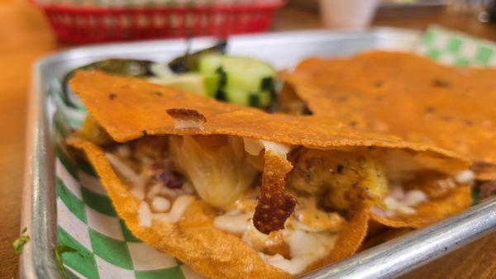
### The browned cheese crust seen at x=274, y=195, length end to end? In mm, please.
I'd put the browned cheese crust seen at x=274, y=195 at 27 mm.

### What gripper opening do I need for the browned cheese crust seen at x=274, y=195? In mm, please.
Maybe 12 mm.

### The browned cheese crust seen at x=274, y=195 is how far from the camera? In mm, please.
Approximately 220 mm.

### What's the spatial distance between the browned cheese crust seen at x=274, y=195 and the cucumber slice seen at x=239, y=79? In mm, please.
It comes to 139 mm.

